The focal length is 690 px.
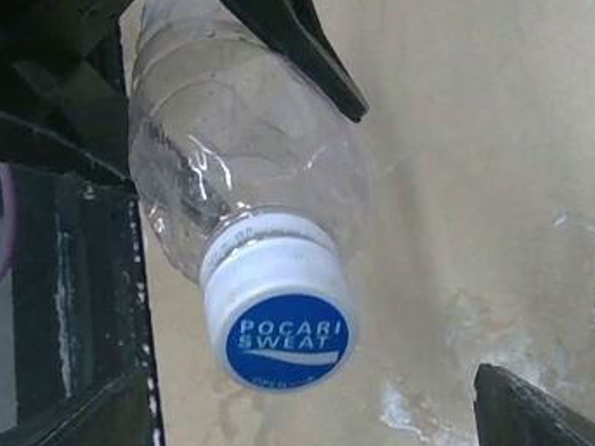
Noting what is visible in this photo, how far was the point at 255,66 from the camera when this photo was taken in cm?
18.2

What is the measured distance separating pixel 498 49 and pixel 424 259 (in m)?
0.111

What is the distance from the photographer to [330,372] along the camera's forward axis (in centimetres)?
13.5

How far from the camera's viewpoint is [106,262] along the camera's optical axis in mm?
435

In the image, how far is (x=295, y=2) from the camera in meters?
0.221

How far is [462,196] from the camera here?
0.334 meters

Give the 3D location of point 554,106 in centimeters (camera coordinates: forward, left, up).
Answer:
(32.5, -12.1, 5.4)

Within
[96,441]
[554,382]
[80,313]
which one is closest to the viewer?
[96,441]

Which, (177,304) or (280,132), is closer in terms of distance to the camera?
(280,132)

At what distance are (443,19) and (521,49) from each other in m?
0.048

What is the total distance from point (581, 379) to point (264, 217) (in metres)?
0.200

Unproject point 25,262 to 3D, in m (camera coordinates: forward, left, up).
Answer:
(0.469, 0.186, -0.028)

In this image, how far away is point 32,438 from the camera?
98 millimetres

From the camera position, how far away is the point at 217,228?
15.3cm

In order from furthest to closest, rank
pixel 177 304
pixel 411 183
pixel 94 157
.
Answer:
pixel 177 304 > pixel 411 183 > pixel 94 157

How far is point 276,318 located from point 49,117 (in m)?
0.106

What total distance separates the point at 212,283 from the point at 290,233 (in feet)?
0.061

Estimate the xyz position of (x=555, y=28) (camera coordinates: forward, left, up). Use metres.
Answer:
(0.336, -0.124, 0.093)

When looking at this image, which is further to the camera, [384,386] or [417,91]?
[417,91]

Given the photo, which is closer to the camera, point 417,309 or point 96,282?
point 417,309

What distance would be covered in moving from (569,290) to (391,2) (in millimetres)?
189

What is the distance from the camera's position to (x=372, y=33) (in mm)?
389

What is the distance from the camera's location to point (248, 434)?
353 millimetres
